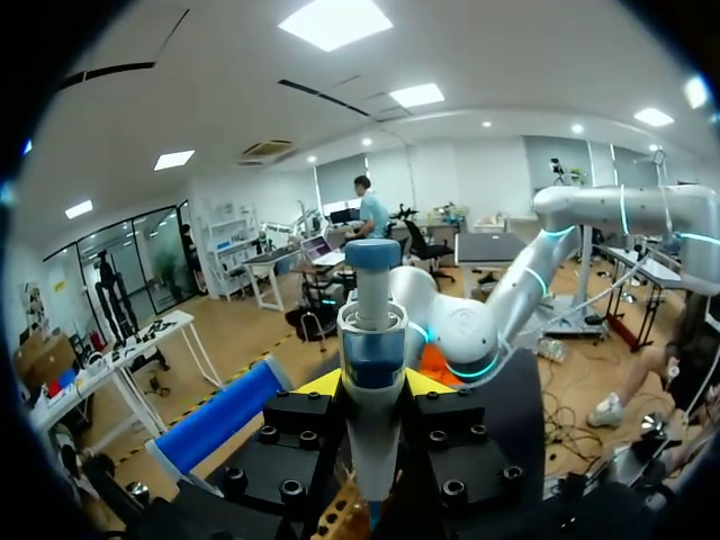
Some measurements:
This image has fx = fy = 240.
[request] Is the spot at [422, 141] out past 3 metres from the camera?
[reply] yep
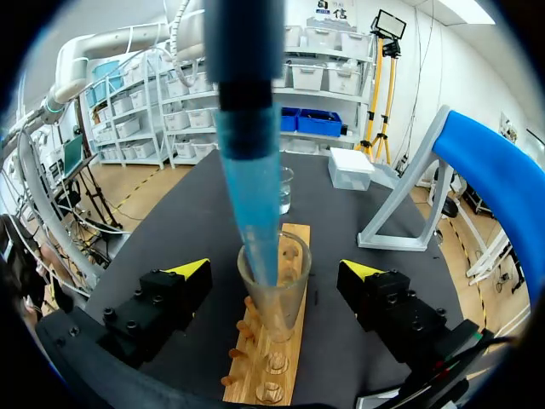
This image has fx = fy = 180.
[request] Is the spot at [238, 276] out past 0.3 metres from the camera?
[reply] nope
